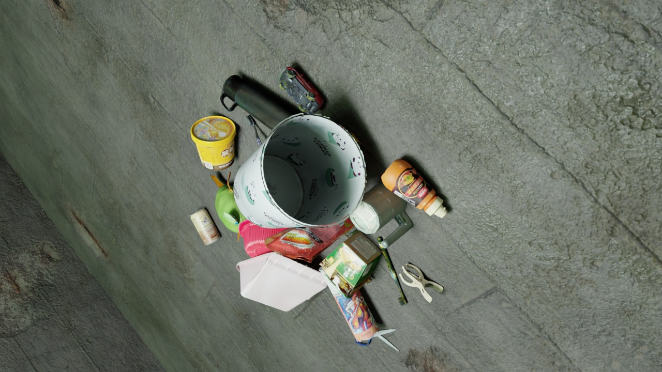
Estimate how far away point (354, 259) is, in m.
1.09
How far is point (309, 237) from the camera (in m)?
1.08
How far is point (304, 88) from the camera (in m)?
1.03
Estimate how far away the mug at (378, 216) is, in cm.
101.6
